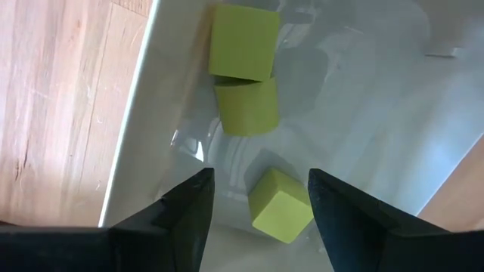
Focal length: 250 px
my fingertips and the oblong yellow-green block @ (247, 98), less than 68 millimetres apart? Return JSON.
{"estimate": true}
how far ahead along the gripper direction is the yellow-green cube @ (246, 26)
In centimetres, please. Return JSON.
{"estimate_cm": 2.0}
